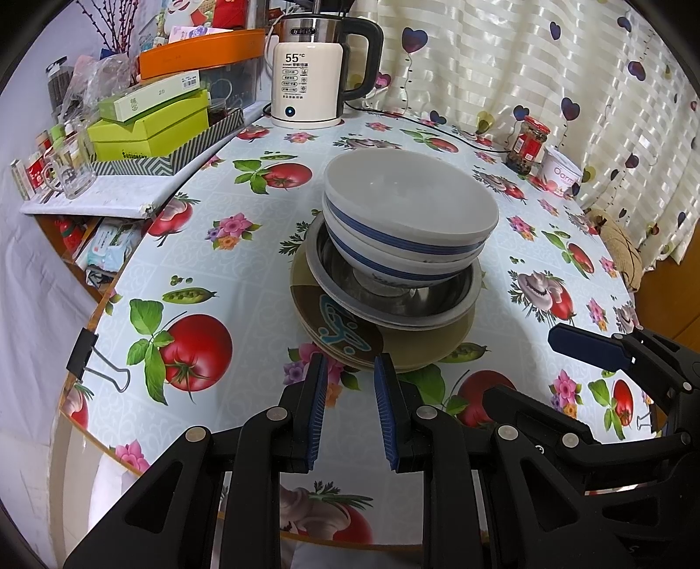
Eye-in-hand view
Depth estimate for the surface at (x=143, y=451), please. (in inches)

Estimated at 5.2 inches.

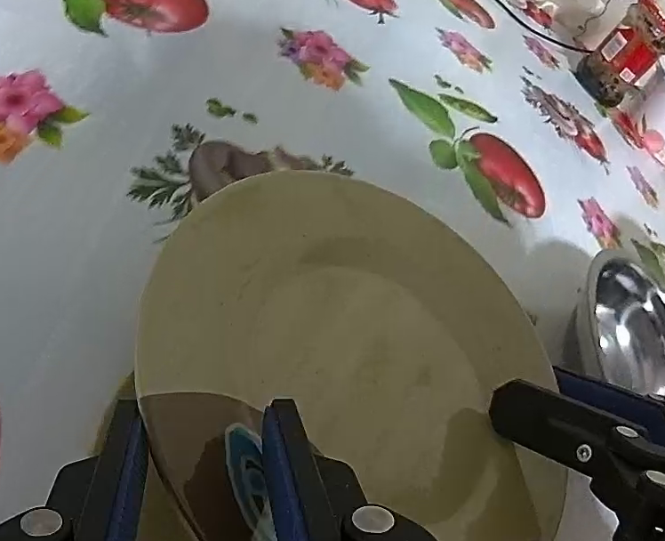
Depth estimate for the surface at (x=124, y=89), please. (in inches)

Estimated at 8.8 inches.

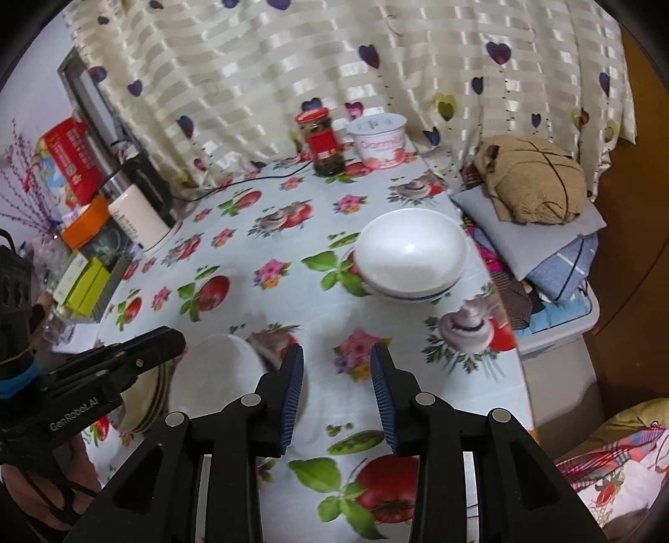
Depth estimate for the surface at (x=360, y=323), please. (in inches)

Estimated at 10.6 inches.

